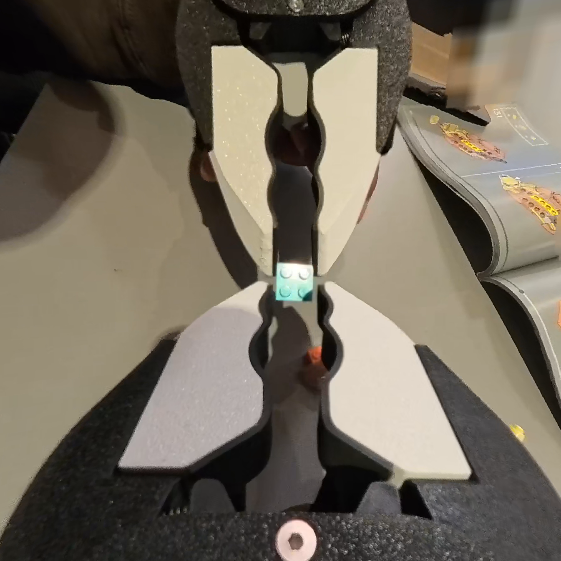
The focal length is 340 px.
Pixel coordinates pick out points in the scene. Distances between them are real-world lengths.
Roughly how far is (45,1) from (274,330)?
0.798ft

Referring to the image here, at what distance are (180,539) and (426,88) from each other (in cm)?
35.7

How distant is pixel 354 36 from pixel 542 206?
0.587 ft

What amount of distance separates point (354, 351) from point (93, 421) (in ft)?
0.209

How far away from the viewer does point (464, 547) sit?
46mm

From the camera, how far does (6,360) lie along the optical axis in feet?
0.578

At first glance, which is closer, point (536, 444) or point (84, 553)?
point (84, 553)

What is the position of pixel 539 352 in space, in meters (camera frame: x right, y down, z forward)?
(0.177, 0.050, 0.216)

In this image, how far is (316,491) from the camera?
0.164 meters

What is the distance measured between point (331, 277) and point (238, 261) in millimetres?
62

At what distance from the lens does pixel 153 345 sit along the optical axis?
188 mm

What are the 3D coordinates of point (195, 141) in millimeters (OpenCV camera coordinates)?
(-60, -99, 256)

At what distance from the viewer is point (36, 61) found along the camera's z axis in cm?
25.5

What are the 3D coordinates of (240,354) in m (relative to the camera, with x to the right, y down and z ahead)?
(-0.010, 0.020, 0.089)

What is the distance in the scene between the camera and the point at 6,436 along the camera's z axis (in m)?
0.161

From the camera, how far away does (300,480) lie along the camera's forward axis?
0.166 m

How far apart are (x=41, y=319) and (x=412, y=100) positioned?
334mm

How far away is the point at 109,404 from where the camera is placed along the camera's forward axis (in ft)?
0.247

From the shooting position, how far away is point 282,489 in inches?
6.43

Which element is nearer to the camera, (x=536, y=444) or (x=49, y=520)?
(x=49, y=520)
